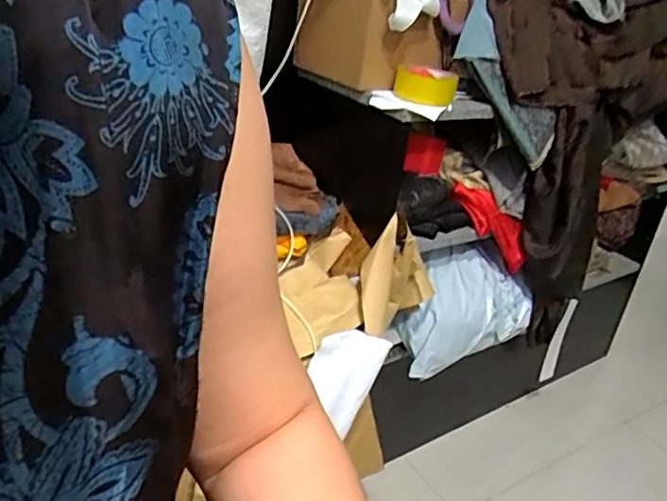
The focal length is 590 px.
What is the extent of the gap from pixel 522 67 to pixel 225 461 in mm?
821

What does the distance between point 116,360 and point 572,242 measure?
3.215ft

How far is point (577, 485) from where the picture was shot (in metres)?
1.384

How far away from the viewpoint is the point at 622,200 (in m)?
1.318

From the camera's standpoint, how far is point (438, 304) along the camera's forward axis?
113.4cm

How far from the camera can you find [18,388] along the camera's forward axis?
17.2 cm

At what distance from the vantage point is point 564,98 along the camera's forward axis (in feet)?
3.410

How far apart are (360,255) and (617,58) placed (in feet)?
2.091

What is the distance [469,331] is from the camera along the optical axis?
45.40 inches

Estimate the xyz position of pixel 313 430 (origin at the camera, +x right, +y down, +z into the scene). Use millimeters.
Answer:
(-12, 105, 349)

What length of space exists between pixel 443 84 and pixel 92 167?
79.6 cm

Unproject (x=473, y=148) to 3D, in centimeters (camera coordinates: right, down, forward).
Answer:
(26.8, -19.4, 113.7)

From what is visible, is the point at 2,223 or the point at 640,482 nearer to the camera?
the point at 2,223

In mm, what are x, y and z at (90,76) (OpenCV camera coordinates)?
(-76, -55, 186)

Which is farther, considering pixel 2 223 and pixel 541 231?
pixel 541 231

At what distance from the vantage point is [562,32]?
1.013m

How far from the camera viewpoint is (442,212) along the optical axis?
107.7 cm

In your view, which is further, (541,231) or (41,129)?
(541,231)

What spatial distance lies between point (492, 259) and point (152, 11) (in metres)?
1.051

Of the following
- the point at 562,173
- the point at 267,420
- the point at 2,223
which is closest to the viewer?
the point at 2,223

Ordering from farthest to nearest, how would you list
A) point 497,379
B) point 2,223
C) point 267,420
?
1. point 497,379
2. point 267,420
3. point 2,223

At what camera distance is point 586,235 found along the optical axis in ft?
3.452

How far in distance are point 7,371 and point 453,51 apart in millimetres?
924
